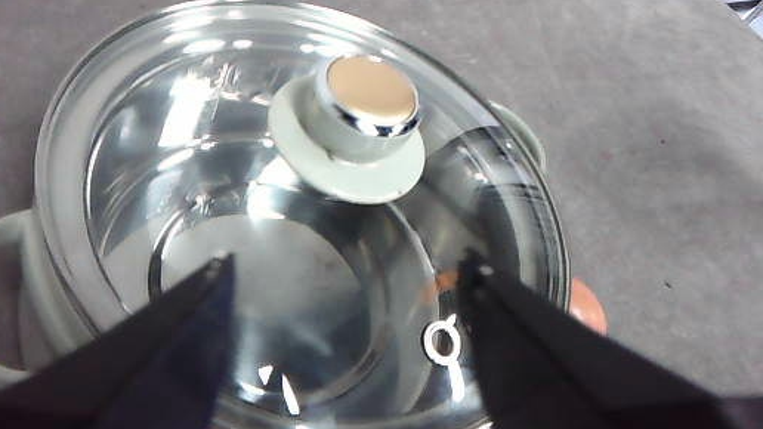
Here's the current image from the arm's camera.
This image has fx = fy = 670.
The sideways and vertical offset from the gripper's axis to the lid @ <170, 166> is 9.3 centimeters to the left and 6.5 centimeters down.
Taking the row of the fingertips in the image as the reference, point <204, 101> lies above it.
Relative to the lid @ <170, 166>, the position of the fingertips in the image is lower.
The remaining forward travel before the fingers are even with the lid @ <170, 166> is 20.8 centimeters.
